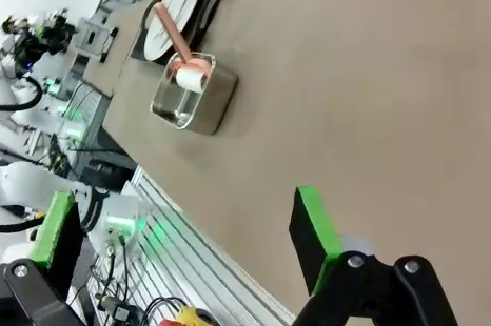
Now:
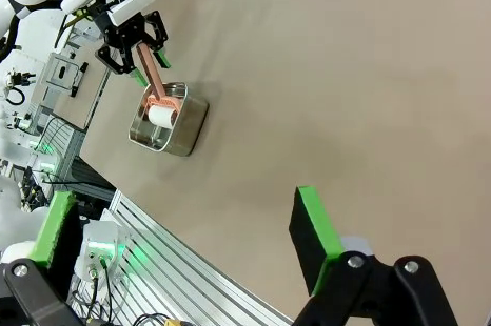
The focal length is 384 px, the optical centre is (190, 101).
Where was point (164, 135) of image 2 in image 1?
[190, 107]
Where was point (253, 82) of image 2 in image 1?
[286, 56]
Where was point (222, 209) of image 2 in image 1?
[246, 198]
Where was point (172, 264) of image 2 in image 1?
[191, 245]
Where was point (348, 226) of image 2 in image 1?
[385, 234]
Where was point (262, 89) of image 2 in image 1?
[297, 65]
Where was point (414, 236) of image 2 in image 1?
[461, 254]
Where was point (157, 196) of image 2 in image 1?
[177, 175]
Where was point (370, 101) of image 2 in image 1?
[420, 88]
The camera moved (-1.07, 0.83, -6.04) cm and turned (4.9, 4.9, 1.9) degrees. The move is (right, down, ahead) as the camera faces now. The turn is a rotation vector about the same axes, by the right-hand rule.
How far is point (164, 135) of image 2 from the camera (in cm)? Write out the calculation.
In image 1: (190, 107)
Lens distortion: small
With the camera's turn undone = (190, 107) rotated by (-4.9, -4.9, -1.9) degrees = (158, 141)
Shift in x = 158 - 164 = -6 px, too small to triangulate
Estimated depth ≈ 76.0 cm
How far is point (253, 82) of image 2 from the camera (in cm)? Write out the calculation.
In image 1: (286, 56)
Lens distortion: small
With the camera's turn undone = (286, 56) rotated by (-4.9, -4.9, -1.9) degrees = (250, 87)
Shift in y = 87 - 82 = 5 px, too small to triangulate
Estimated depth ≈ 59.7 cm
